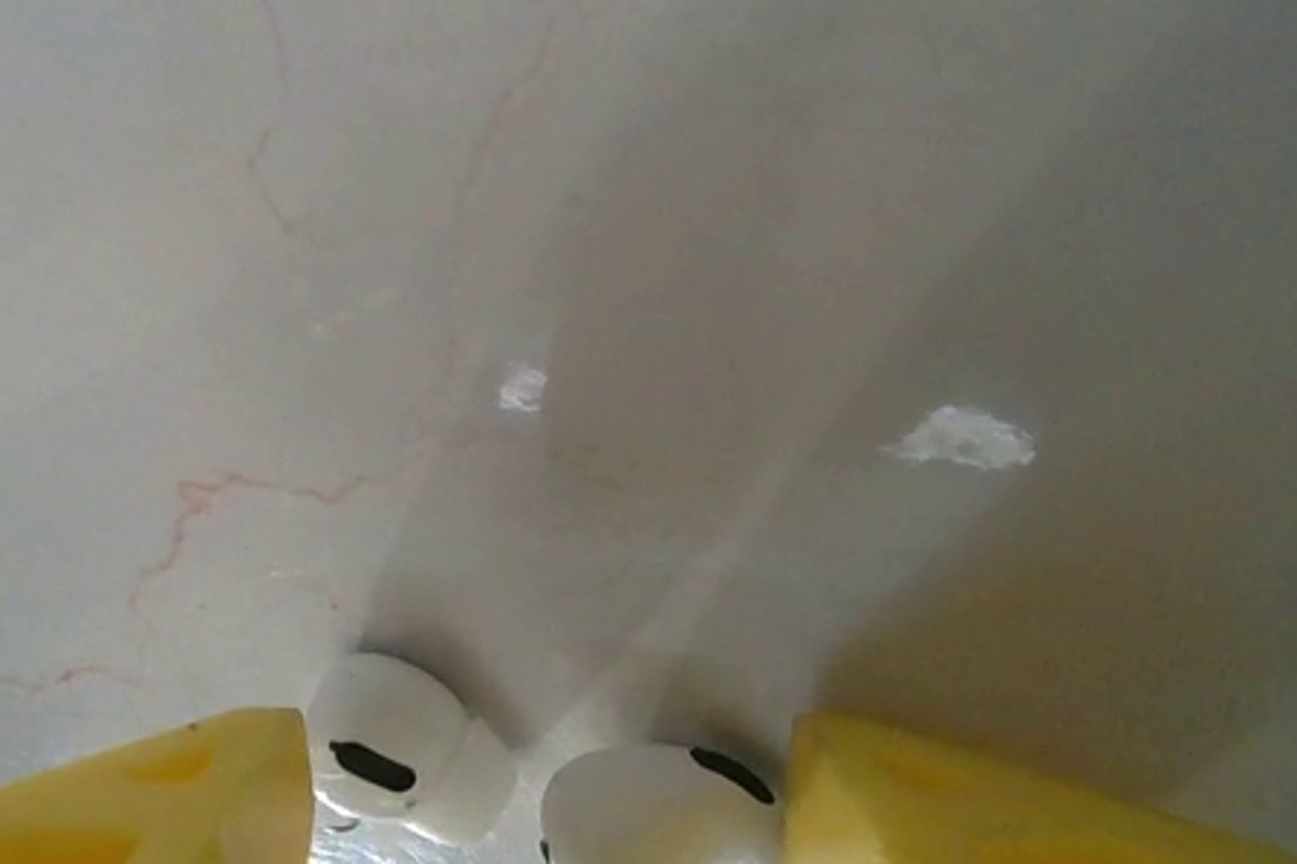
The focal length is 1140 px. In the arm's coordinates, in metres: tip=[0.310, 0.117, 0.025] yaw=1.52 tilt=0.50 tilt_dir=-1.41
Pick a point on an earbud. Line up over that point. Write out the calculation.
Earbud: at (642, 819)
Going straight down, the gripper lands at: (567, 735)
Offset right in the picture ≈ 0.009 m
Offset up in the picture ≈ -0.003 m
Picture right, in the arm's axes = (cos(yaw), sin(yaw)) = (cos(1.52), sin(1.52)) = (0.051, 0.999)
Picture up, in the arm's axes = (-sin(yaw), cos(yaw)) = (-0.999, 0.051)
Move = offset right × picture right + offset up × picture up = 0.009 × (0.051, 0.999) + (-0.003) × (-0.999, 0.051) = (0.003, 0.009) m
New position = tip + move = (0.310, 0.117) + (0.003, 0.009) = (0.313, 0.126) m
Length of the move = √(0.003² + 0.009²) = 0.009 m
Lined up to begin with (within 0.02 m)? 0.009 < 0.02, so yes
